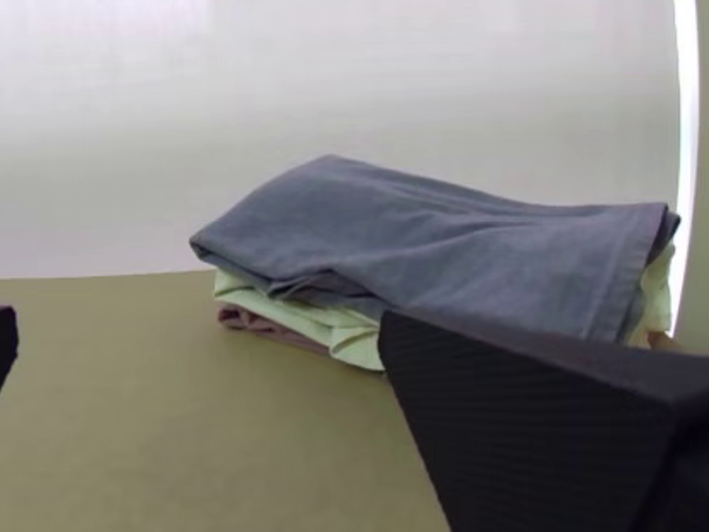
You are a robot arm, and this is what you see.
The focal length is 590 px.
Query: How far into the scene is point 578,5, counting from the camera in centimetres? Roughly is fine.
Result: Point 578,5 sits about 63 cm away.
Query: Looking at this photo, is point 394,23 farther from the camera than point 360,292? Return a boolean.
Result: True
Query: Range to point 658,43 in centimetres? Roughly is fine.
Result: Close to 66 cm.
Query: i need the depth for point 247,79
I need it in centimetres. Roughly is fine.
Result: 59 cm from the camera.
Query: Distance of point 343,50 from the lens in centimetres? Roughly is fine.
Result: The depth is 60 cm.
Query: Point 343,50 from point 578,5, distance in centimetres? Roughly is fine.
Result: Approximately 30 cm.
